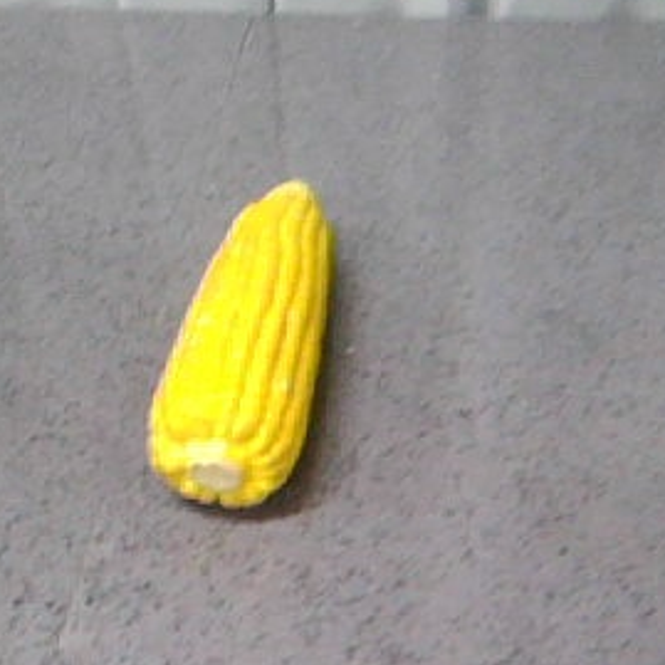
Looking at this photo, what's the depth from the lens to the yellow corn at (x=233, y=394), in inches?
Somewhere near 15.1 in.
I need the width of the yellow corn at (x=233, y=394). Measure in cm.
4.8 cm wide.
